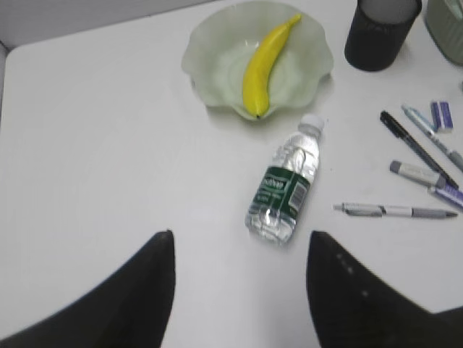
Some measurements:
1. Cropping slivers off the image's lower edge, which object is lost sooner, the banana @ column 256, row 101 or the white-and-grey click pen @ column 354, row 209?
the white-and-grey click pen
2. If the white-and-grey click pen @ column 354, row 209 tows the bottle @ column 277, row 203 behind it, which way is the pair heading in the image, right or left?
right
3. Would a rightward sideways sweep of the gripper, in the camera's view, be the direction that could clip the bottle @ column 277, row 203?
yes
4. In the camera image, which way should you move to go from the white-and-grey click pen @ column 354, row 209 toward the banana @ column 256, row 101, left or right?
left
